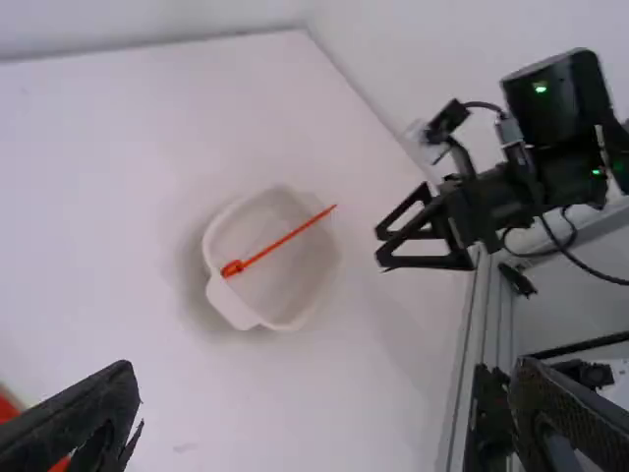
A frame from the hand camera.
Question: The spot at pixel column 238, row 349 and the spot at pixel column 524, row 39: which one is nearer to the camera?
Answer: Depth-wise, of the spot at pixel column 238, row 349 and the spot at pixel column 524, row 39, the nearer is the spot at pixel column 238, row 349.

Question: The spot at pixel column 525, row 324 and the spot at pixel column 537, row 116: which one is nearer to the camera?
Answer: Depth-wise, of the spot at pixel column 525, row 324 and the spot at pixel column 537, row 116, the nearer is the spot at pixel column 537, row 116.

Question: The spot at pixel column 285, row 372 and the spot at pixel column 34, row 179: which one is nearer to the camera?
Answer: Depth-wise, of the spot at pixel column 285, row 372 and the spot at pixel column 34, row 179, the nearer is the spot at pixel column 34, row 179.

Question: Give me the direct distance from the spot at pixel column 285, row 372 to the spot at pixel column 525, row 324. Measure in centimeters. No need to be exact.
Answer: Between the spot at pixel column 285, row 372 and the spot at pixel column 525, row 324, the distance is 83 cm.

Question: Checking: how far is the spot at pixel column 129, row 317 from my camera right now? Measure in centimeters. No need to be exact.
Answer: The camera depth at the spot at pixel column 129, row 317 is 34 cm.

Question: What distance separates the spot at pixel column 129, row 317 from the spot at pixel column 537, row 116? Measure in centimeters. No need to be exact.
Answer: A straight line from the spot at pixel column 129, row 317 to the spot at pixel column 537, row 116 would be 39 cm long.

